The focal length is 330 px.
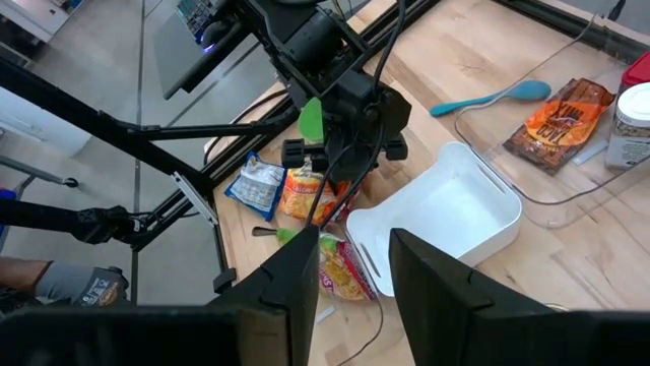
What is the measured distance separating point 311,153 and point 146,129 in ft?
1.297

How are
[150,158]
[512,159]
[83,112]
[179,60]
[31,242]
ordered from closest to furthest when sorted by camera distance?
1. [512,159]
2. [83,112]
3. [150,158]
4. [179,60]
5. [31,242]

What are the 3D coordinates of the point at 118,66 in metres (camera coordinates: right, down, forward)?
(-2.586, -1.472, 4.093)

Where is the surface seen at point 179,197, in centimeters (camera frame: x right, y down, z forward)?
(-38.3, 3.5, 86.5)

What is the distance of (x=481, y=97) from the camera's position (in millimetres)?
541

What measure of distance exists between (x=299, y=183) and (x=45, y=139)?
4.339m

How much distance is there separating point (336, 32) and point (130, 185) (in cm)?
315.9

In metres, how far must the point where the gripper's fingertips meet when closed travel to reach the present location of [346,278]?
0.345

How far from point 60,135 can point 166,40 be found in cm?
328.3

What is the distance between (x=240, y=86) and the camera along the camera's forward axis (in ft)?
9.047

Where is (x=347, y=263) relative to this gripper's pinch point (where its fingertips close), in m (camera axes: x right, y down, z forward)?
(0.019, 0.083, 0.313)

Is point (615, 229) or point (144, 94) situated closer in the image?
point (615, 229)

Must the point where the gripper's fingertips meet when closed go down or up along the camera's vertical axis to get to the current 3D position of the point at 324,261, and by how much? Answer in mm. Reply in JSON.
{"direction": "down", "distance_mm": 83}

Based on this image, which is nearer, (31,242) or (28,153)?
(31,242)

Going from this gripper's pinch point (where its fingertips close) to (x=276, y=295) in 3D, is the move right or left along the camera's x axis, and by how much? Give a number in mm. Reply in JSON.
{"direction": "left", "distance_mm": 20}

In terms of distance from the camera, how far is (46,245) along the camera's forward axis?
326.4 centimetres

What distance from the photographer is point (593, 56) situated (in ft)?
1.547

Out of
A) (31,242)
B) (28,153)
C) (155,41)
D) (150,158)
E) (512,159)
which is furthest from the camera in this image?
(28,153)

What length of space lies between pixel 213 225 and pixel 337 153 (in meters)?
0.441

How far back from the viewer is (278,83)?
2.865ft

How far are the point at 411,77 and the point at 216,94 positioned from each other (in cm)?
260.8

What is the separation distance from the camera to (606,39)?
458 millimetres

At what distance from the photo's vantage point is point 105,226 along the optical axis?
791 millimetres

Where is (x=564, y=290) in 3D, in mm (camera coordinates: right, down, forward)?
(274, 121, 374)

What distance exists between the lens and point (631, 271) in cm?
35.1

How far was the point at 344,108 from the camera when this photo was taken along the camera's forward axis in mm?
394

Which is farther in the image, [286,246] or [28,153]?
[28,153]
